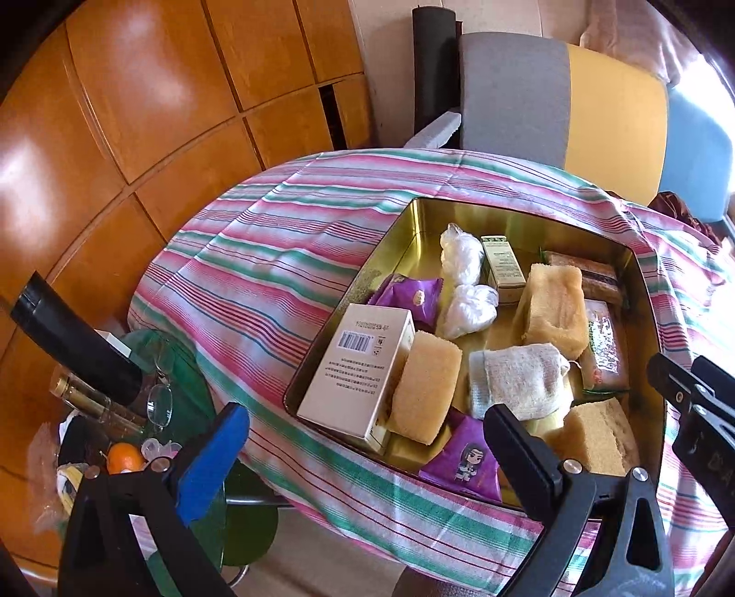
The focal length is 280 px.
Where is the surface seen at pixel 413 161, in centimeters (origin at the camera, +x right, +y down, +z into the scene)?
(9.2, -30.2, 46.5)

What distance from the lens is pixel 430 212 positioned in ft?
1.030

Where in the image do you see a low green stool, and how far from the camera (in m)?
(184, 381), 0.280 m

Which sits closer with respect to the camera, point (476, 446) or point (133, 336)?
point (476, 446)

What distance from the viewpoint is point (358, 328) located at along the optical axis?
202 mm

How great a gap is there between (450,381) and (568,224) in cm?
23.5

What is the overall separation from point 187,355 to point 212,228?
1.006 ft

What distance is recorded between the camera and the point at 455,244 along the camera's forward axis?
265 millimetres

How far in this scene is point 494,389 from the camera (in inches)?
6.40

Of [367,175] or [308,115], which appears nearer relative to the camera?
[367,175]

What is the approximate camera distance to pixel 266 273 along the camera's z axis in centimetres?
34.5

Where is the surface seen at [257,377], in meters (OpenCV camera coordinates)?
(-0.103, 0.054, 0.253)

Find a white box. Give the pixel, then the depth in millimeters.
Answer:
(358, 367), 183 millimeters

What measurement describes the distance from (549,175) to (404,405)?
18.73 inches

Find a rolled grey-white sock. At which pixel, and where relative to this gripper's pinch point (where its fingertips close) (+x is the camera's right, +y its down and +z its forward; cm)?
[517,379], offset (9.8, 0.3, 2.9)

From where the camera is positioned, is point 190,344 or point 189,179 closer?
point 190,344

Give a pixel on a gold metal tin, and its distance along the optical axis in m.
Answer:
[405,229], 0.307 m

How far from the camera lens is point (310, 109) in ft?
2.612

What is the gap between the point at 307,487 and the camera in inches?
7.59

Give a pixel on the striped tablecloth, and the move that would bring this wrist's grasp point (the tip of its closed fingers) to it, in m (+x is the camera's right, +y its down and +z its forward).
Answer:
(257, 284), offset (-0.136, -0.082, 0.207)

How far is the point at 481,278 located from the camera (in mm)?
260

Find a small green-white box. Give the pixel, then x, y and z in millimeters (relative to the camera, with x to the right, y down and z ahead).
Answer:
(503, 265), at (134, -54, 245)
